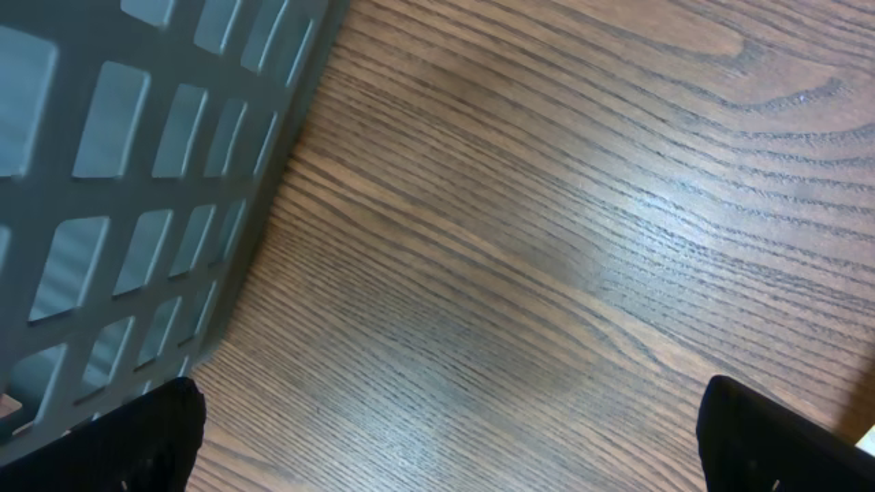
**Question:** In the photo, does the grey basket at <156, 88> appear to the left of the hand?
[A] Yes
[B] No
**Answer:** A

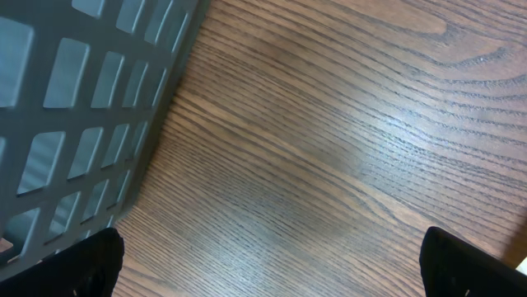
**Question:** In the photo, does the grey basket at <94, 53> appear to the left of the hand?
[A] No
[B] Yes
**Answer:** B

